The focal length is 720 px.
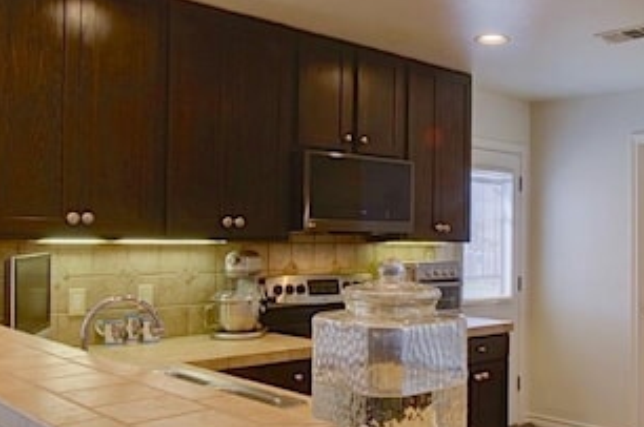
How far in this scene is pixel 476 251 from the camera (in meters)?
4.81

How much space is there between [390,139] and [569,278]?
1.81m

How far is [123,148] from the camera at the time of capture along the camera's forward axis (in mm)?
2989

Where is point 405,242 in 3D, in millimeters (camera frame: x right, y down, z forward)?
(517, 185, 4392)

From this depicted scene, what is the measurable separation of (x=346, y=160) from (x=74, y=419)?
268 centimetres

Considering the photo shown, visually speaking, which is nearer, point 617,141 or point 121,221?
point 121,221

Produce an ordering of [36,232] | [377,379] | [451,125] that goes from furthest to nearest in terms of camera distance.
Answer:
1. [451,125]
2. [36,232]
3. [377,379]

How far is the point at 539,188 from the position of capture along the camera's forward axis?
5.02m

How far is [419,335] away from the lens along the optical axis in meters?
1.21

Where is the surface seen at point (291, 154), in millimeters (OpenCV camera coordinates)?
(-130, -267, 3482)

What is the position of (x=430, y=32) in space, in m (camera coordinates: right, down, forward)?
(0.53, -0.85, 3.51)

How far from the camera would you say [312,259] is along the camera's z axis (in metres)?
3.94

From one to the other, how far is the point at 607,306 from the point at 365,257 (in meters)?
1.69

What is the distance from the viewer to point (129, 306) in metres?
3.27

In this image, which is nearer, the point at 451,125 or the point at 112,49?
the point at 112,49

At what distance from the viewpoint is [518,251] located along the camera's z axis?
498 cm

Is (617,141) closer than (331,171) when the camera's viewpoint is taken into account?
No

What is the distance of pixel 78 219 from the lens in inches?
113

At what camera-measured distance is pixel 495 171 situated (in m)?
4.85

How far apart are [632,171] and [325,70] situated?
216 cm

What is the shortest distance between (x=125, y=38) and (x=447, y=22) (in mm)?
1370

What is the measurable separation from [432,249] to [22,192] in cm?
252

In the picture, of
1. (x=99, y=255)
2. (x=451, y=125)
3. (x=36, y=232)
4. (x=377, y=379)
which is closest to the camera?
(x=377, y=379)
